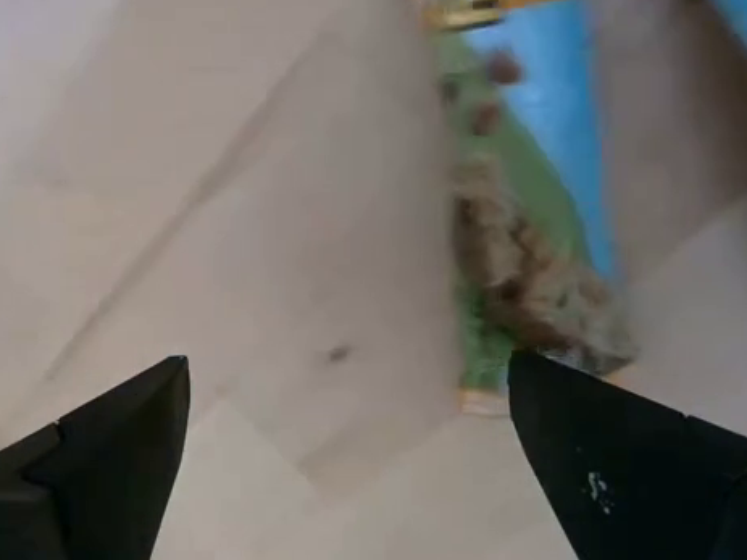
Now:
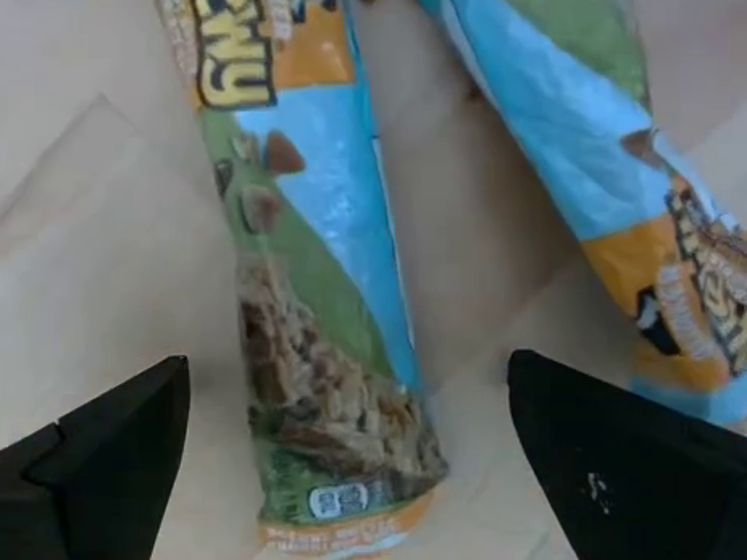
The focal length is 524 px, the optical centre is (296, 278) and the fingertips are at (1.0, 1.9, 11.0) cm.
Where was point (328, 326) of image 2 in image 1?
[537, 217]
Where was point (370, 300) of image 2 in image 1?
[576, 195]
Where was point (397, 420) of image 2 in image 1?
[594, 302]
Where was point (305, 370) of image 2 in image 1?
[515, 254]
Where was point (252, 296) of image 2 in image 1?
[468, 191]
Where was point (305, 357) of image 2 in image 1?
[517, 242]
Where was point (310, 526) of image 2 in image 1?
[502, 392]
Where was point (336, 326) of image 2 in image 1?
[544, 217]
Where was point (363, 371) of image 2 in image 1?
[567, 257]
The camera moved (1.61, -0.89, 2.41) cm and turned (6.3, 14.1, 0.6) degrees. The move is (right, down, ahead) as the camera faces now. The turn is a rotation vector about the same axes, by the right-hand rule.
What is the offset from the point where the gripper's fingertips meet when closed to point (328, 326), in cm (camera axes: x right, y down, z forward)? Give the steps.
In image 1: (537, 217)
Lens distortion: small
With the camera's turn undone = (537, 217) rotated by (-6.3, -14.1, -0.6) degrees = (393, 276)
Disparity in x = 393 - 328 = 65 px
Pixels from centre = 393 - 296 = 97 px
Depth = (focal length * move right - pixels from centre * move ahead) / disparity = (524 * 1.61 - 97 * 2.41) / 65 = (843.64 - 233.77) / 65 = 609.87 / 65 = 9.4 cm
Right of the camera = (x - centre x) * depth / focal length = (328 - 296) * 9.4 / 524 = 0.6 cm
Down from the camera = (y - centre y) * depth / focal length = (326 - 278) * 9.4 / 524 = 0.9 cm
From the fingertips = (right, down, depth) - fingertips = (0.6, 0.9, 9.4) - (1.0, 1.9, 11.0) = (-0.4, -1.0, -1.6) cm
Would closing now pinch that exact spot? maybe
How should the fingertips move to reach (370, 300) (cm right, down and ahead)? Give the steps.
In image 1: (576, 195)
Lens distortion: too large to triangulate
Depth ≈ 9.3 cm
Right of the camera = (x - centre x) * depth / focal length = (370 - 296) * 9.3 / 524 = 1.3 cm
Down from the camera = (y - centre y) * depth / focal length = (300 - 278) * 9.3 / 524 = 0.4 cm
From the fingertips = (right, down, depth) - fingertips = (1.3, 0.4, 9.3) - (1.0, 1.9, 11.0) = (0.3, -1.5, -1.7) cm
Would closing now pinch that exact spot? no
